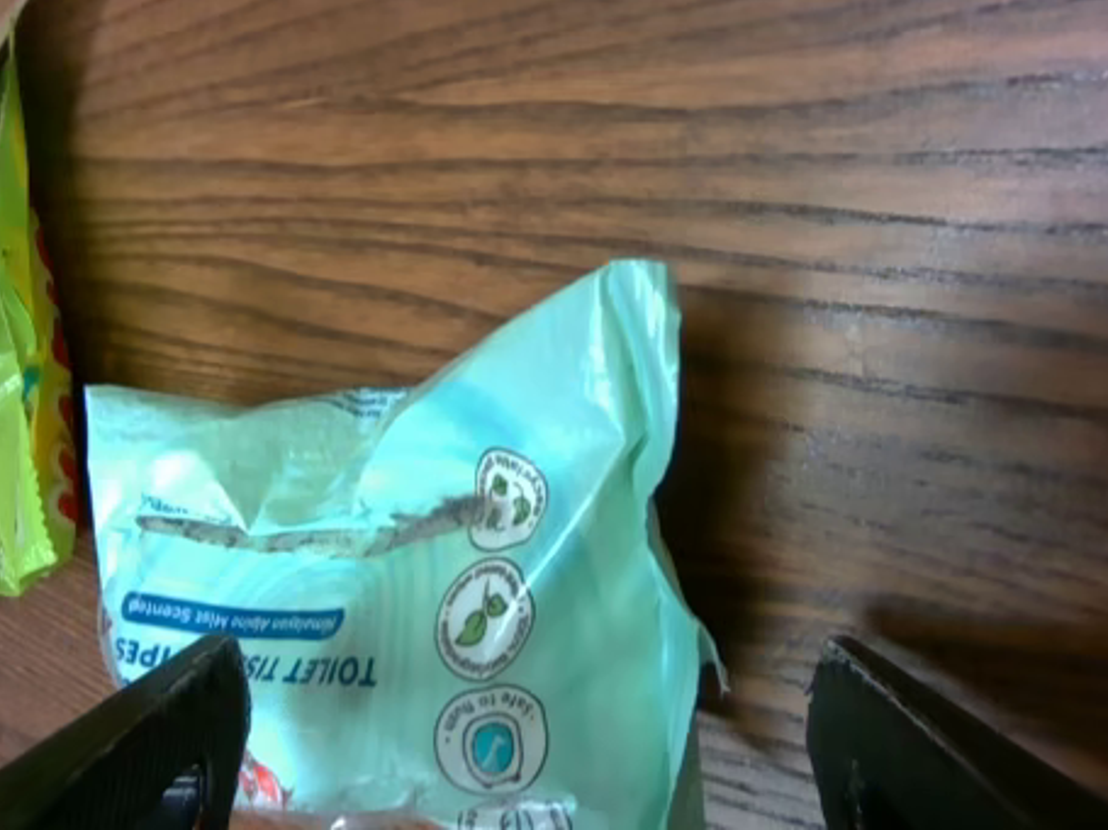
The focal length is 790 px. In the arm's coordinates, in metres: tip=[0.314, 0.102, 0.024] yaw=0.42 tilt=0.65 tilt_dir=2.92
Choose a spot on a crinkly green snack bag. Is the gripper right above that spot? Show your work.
Crinkly green snack bag: pixel (403, 534)
Spot straight below the gripper: (522, 678)
Gap right in the image ≈ -0.021 m
Gap up in the image ≈ 0.014 m
Image right, in the arm's axes = (cos(yaw), sin(yaw)) = (cos(0.42), sin(0.42)) = (0.913, 0.408)
Image up, in the arm's axes = (-sin(yaw), cos(yaw)) = (-0.408, 0.913)
Move = gap right * image right + gap up * image up = -0.021 * (0.913, 0.408) + 0.014 * (-0.408, 0.913) = (-0.025, 0.004) m
Goal = tip + move = (0.314, 0.102) + (-0.025, 0.004) = (0.289, 0.106) m
Distance to move = sqrt((-0.025)^2 + 0.004^2) = 0.025 m
Lined up (within 0.02 m)? 0.025 >= 0.02, so no
